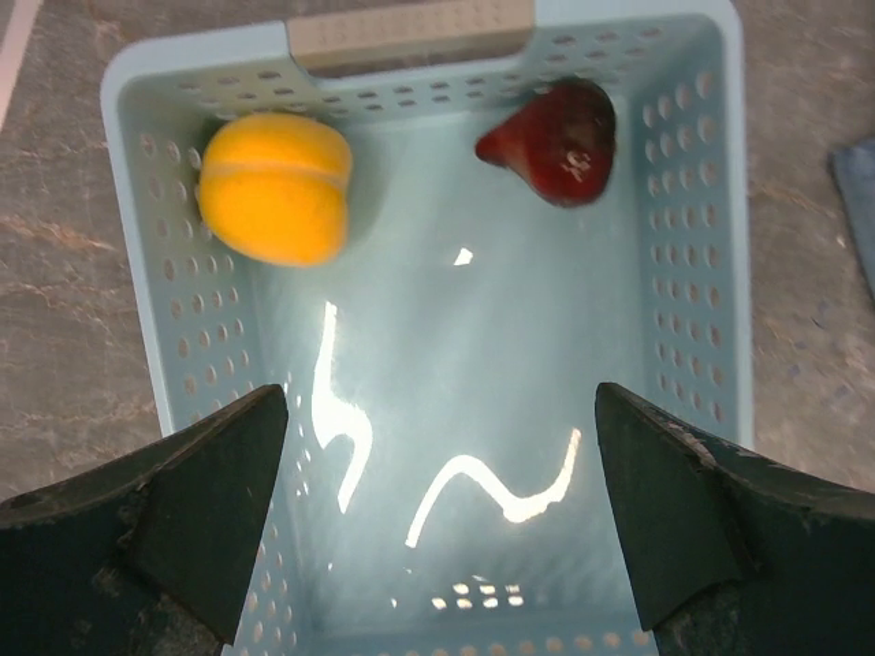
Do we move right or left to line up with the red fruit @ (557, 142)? In the photo, the red fruit @ (557, 142) is found to the right of the gripper.
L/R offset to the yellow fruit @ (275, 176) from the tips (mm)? Measured left/right from the fingertips, the yellow fruit @ (275, 176) sits 60 mm left.
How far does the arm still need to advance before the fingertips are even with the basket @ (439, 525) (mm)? Looking down the gripper's axis, the fingertips are behind the basket by 18 mm.
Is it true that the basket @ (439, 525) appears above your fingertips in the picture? No.
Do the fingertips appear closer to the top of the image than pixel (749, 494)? Yes.
